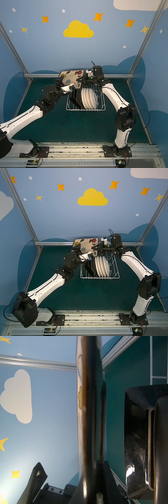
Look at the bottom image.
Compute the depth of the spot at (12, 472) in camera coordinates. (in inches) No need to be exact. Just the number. 26
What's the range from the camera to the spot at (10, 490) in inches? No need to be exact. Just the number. 26
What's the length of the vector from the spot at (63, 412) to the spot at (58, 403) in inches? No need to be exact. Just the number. 3
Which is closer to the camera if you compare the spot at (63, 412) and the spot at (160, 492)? spot at (160, 492)
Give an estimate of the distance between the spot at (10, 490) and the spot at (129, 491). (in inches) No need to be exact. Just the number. 30
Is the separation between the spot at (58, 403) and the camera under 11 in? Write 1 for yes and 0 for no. 0
